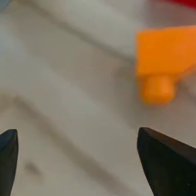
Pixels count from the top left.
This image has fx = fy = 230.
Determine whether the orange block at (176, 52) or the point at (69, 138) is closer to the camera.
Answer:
The orange block at (176, 52)
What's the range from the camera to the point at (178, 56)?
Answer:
~7.5 in
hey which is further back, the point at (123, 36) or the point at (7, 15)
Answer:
The point at (7, 15)
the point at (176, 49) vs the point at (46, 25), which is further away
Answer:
The point at (46, 25)
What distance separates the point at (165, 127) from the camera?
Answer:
~8.3 in
